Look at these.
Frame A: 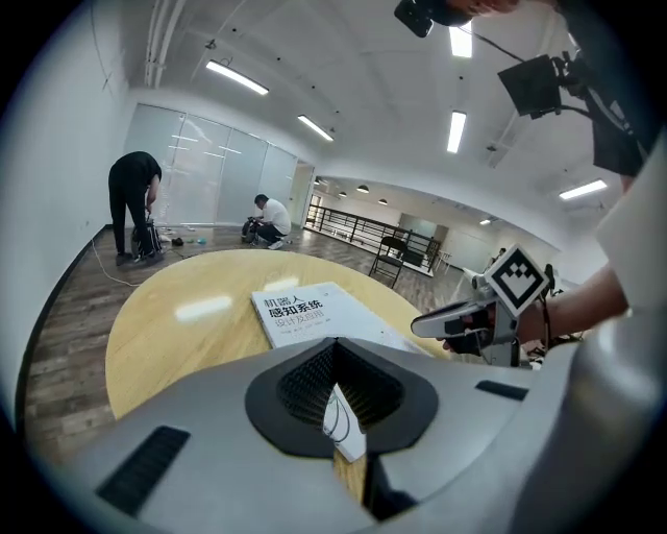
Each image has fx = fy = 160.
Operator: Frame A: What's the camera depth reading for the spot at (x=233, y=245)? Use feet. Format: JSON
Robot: {"value_ft": 7.8}
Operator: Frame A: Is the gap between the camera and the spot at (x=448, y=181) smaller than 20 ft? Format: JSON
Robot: {"value": true}
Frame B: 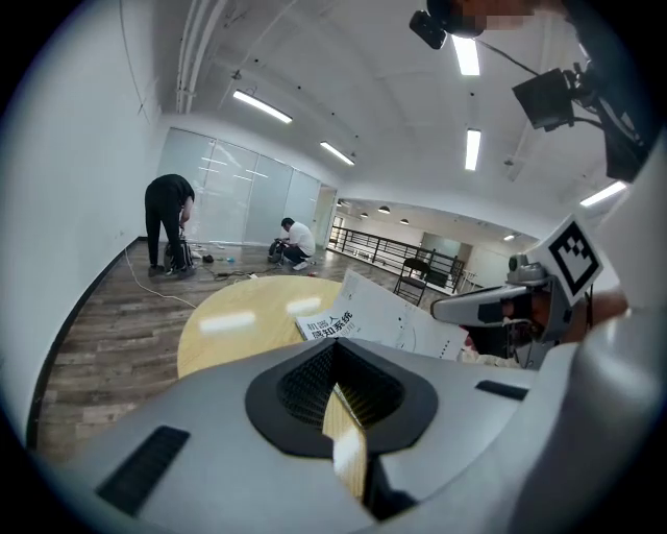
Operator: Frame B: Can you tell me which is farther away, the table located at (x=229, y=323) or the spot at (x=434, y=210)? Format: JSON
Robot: {"value": "spot at (x=434, y=210)"}
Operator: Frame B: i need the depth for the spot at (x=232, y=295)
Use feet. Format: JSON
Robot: {"value_ft": 1.1}
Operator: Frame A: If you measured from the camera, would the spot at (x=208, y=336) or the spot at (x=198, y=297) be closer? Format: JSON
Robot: {"value": "spot at (x=208, y=336)"}
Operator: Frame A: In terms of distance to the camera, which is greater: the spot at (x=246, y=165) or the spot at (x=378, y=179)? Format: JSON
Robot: {"value": "spot at (x=378, y=179)"}
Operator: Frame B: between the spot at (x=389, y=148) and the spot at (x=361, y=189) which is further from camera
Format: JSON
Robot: {"value": "spot at (x=361, y=189)"}
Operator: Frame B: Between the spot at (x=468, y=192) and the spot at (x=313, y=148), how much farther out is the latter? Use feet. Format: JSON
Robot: {"value_ft": 3.1}
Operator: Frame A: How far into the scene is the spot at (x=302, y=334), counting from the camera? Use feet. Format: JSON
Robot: {"value_ft": 0.6}
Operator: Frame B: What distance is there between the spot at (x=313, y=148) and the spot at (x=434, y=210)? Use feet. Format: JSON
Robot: {"value_ft": 12.9}
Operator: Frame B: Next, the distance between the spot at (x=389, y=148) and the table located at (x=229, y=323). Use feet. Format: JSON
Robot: {"value_ft": 17.8}
